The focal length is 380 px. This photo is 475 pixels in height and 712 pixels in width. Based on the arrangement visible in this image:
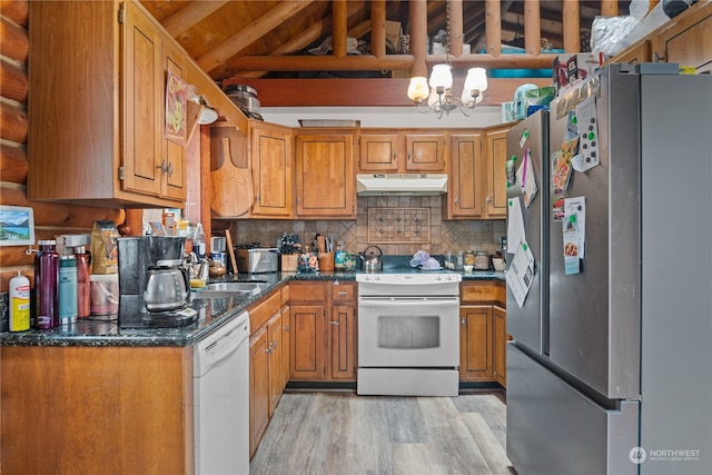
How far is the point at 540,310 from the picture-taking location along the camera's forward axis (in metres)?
1.65

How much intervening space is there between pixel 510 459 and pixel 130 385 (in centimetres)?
191

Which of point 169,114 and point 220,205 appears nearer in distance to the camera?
point 169,114

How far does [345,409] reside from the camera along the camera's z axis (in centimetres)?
287

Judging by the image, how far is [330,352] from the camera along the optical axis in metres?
3.21

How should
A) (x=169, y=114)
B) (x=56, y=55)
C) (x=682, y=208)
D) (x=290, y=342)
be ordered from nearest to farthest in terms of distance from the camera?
(x=682, y=208) → (x=56, y=55) → (x=169, y=114) → (x=290, y=342)

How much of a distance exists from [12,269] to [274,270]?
214 centimetres

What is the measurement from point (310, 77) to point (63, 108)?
9.04 ft

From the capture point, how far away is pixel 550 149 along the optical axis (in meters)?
1.61

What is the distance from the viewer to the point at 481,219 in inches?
145

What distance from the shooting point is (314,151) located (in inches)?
140

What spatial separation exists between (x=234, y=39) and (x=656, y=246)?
10.5 feet

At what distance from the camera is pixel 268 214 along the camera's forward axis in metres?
3.42

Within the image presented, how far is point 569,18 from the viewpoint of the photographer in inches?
145

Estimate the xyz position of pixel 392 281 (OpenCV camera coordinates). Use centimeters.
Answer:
(30, 36, 314)

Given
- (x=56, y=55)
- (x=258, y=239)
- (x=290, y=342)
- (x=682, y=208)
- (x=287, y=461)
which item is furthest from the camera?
(x=258, y=239)

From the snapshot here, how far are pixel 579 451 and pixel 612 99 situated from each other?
1.24 m

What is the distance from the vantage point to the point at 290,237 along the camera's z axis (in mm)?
3732

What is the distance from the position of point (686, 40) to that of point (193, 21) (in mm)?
2682

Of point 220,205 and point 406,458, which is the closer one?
point 406,458

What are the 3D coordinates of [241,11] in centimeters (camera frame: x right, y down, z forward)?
(-91, -180, 305)

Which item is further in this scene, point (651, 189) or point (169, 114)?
point (169, 114)

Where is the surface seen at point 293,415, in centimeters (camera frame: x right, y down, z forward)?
(-45, 129, 277)
